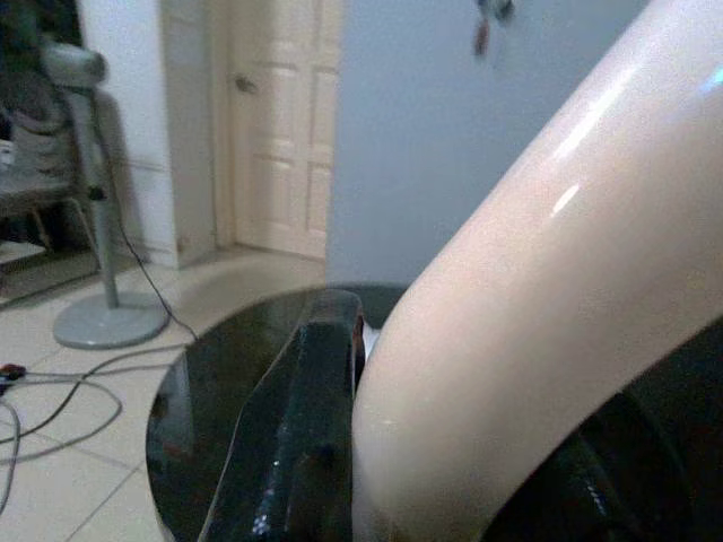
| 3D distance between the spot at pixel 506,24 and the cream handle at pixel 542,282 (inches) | 38 |
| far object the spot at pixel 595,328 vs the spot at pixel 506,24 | spot at pixel 506,24 |
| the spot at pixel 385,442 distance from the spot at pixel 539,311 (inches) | 1 |
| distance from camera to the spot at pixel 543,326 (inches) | 3 |
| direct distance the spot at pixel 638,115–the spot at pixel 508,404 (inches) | 2 |
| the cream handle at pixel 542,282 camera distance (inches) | 3 |
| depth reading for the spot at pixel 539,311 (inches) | 3 |
